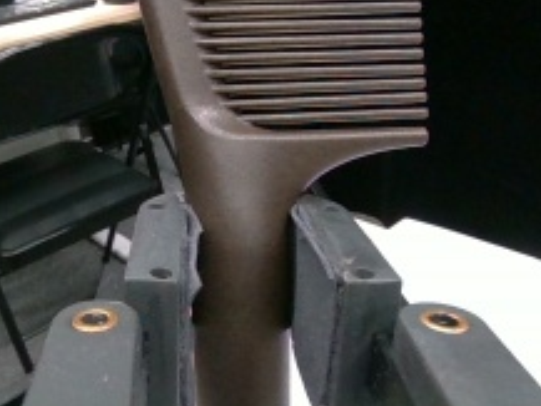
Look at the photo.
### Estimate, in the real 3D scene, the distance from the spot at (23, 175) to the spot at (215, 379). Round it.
125 centimeters

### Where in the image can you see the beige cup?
not in this picture

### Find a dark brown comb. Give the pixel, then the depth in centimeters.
(260, 190), 10 centimeters

